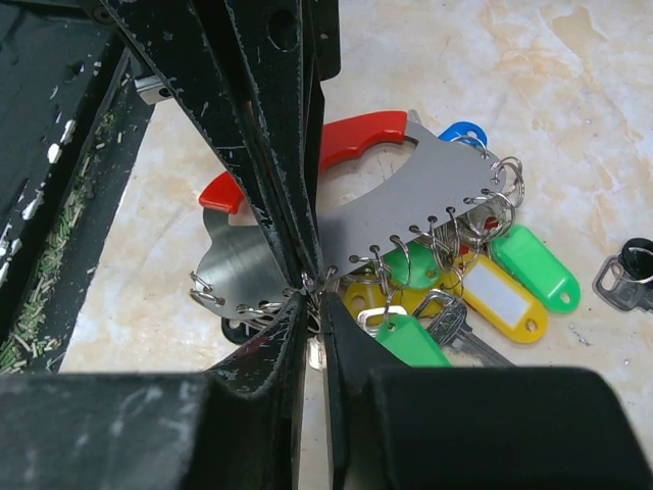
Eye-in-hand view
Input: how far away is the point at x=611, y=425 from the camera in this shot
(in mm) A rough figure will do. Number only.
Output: 32
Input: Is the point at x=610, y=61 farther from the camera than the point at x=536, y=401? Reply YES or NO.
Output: YES
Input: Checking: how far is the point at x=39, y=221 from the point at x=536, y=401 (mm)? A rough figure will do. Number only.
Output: 244
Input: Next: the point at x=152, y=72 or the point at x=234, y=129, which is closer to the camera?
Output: point at x=234, y=129
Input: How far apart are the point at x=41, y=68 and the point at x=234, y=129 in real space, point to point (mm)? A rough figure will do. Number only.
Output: 208
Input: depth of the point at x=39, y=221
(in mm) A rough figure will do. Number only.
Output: 208
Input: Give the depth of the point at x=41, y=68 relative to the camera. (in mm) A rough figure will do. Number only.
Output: 237
